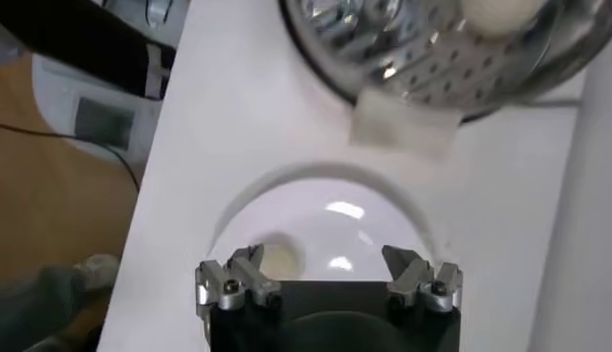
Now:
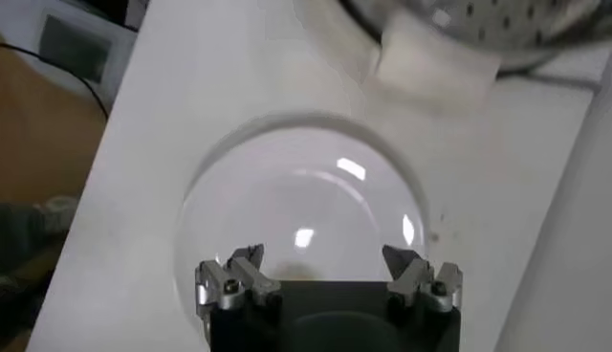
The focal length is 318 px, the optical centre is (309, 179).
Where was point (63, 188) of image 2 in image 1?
[101, 247]
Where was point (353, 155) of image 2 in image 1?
[355, 197]
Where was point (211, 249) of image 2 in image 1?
hidden
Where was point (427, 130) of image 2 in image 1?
[423, 164]
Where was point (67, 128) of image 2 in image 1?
[101, 191]
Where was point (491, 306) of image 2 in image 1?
[514, 327]
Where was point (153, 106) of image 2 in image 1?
[175, 174]
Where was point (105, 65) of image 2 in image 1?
[131, 132]
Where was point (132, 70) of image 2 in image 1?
[156, 146]
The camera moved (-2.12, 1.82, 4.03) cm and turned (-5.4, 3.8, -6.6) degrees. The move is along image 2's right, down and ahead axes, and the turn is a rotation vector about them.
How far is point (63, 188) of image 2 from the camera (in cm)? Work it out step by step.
In image 1: (101, 247)
Lens distortion: small
Corrected for the turn = (101, 247) rotated by (5.4, -3.8, 6.6) degrees = (67, 192)
Parallax in x = 67 − 63 = 4 px, too small to triangulate
Estimated depth ≈ 105.9 cm
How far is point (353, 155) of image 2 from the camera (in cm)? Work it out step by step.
In image 1: (355, 197)
Lens distortion: small
Corrected for the turn = (355, 197) rotated by (5.4, -3.8, 6.6) degrees = (333, 171)
Parallax in x = 333 − 353 = -20 px
Pixels from centre = 333 − 309 = 24 px
Depth = (focal length × move right − pixels from centre × move ahead) / parallax = (318 × (-2.12) − 24 × 4.03) / (-20) = (-674.16 − 96.72) / (-20) = -770.88 / (-20) = 38.5 cm
